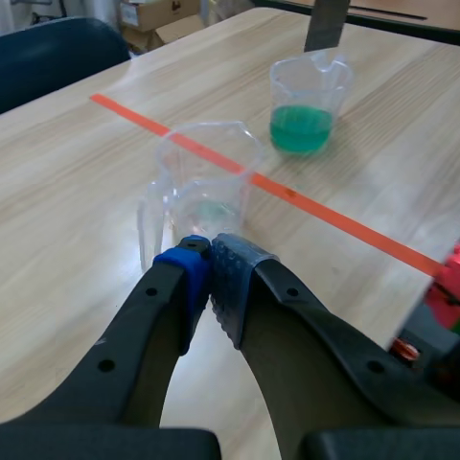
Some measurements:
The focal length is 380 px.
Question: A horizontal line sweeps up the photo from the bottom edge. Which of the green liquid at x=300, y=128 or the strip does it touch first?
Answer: the strip

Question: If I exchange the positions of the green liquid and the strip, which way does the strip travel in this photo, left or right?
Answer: left

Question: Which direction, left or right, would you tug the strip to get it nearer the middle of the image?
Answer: left

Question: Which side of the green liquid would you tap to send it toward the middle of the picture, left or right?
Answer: right

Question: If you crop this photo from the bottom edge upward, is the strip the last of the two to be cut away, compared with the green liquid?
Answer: no

